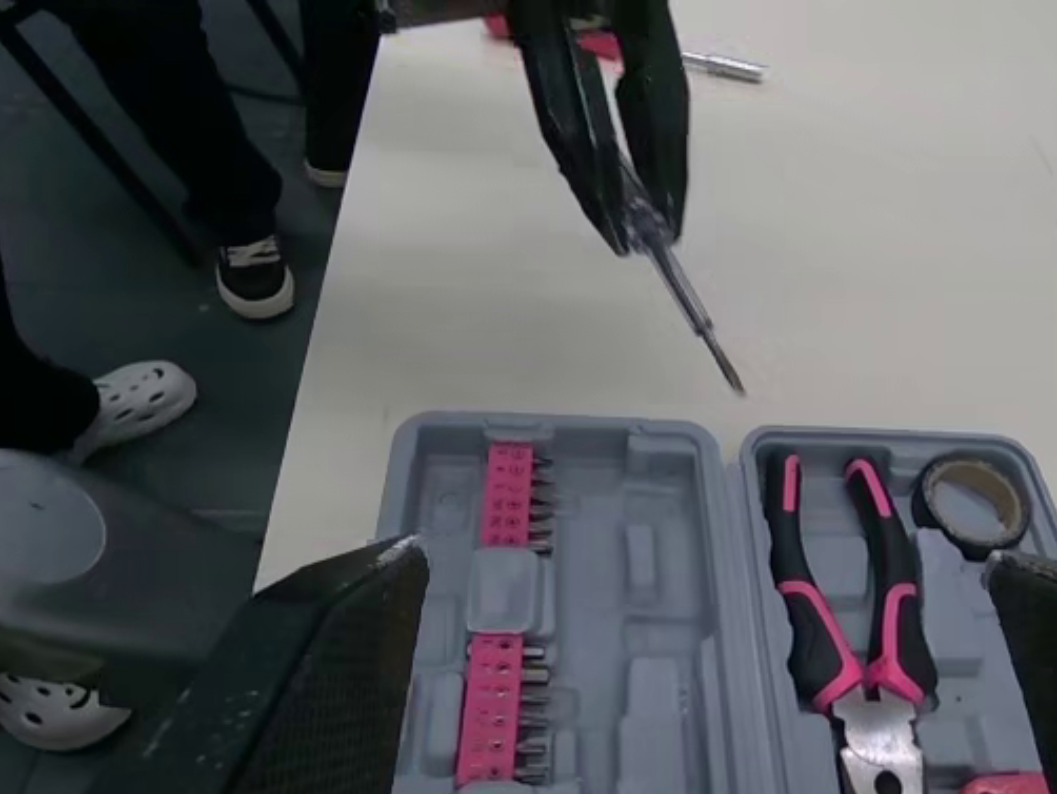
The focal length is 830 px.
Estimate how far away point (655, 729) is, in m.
0.248
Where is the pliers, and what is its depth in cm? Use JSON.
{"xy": [870, 700], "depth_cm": 26.6}
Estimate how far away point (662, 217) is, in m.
0.228
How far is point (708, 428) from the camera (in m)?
0.338
